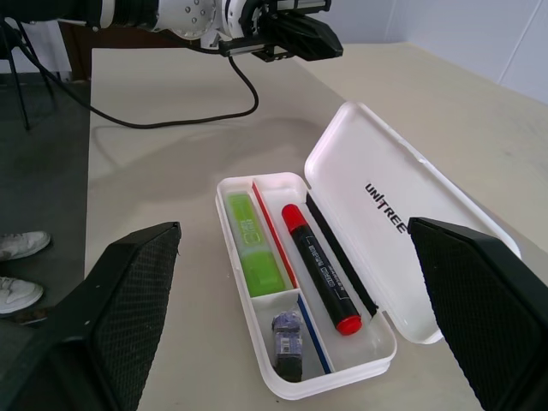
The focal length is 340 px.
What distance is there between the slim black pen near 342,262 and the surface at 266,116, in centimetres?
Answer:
Estimated: 26 cm.
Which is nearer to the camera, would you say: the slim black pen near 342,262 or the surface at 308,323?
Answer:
The surface at 308,323 is closest.
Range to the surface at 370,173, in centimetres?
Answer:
That's 27 cm.
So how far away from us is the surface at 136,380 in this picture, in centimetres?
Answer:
The camera is 7 cm from the surface at 136,380.
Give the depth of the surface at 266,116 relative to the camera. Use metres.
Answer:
0.46 m or so.
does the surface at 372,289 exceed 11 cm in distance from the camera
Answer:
Yes.
